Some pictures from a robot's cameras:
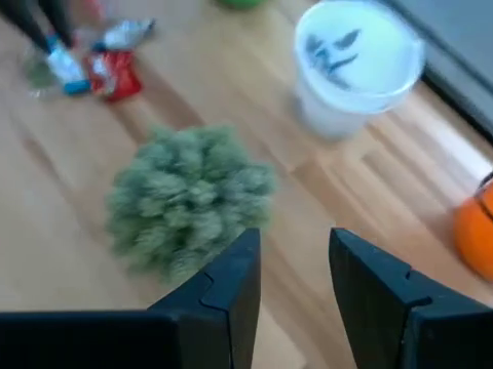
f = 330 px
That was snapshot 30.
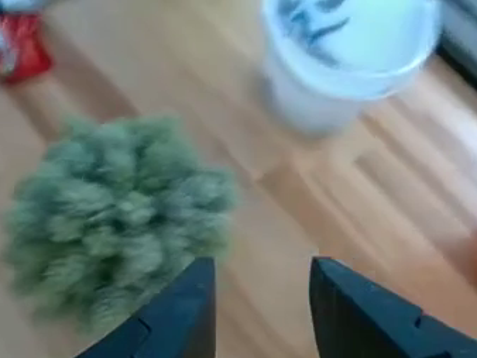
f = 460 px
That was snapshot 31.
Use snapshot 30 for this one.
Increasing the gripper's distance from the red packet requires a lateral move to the right.
